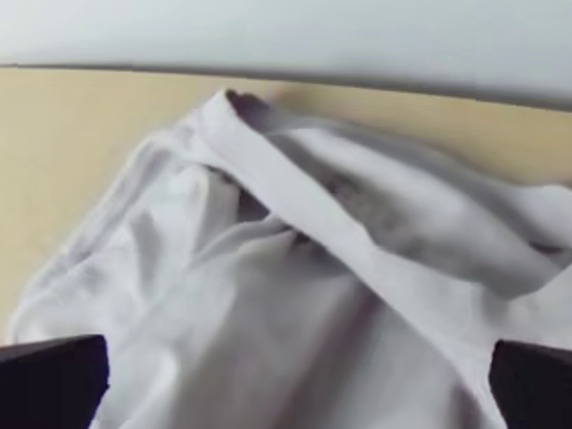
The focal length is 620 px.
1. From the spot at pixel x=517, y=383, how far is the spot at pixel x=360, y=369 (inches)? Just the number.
5.7
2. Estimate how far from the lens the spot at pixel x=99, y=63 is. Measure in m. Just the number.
0.445
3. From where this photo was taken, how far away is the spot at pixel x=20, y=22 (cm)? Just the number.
43.6
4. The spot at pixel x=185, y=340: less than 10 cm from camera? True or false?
False
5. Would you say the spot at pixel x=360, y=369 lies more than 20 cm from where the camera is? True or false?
True
